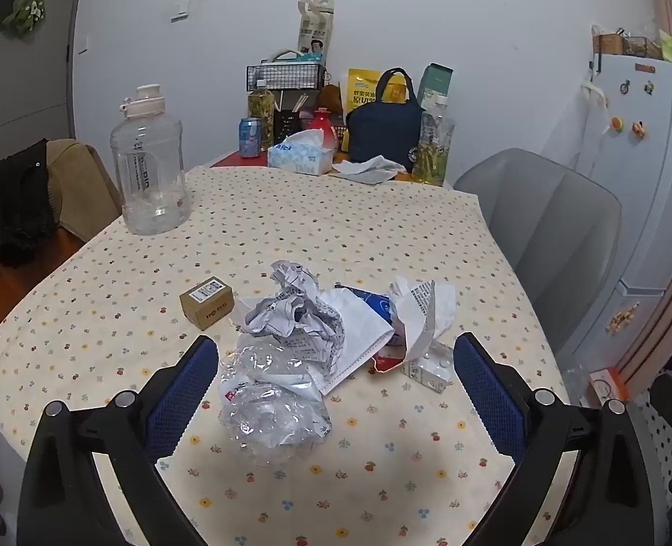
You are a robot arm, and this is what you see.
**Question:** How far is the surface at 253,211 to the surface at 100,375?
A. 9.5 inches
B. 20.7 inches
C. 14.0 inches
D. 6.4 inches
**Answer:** C

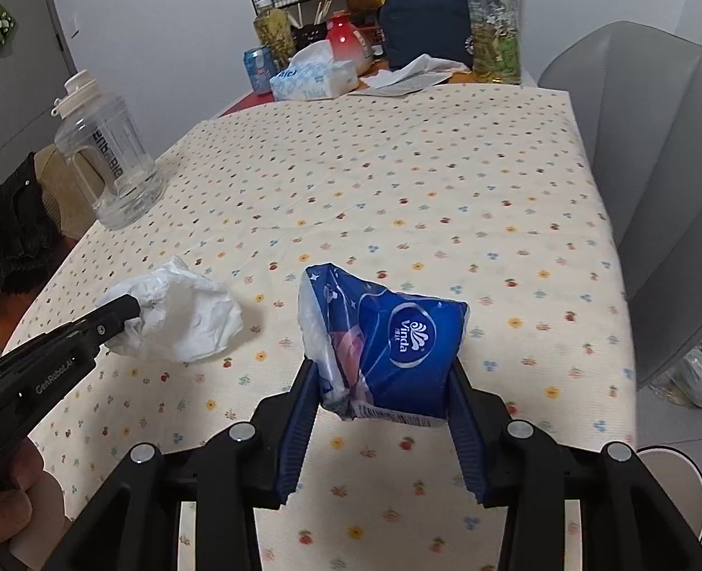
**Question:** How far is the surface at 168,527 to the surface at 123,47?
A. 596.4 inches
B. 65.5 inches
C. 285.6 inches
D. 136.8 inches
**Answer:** B

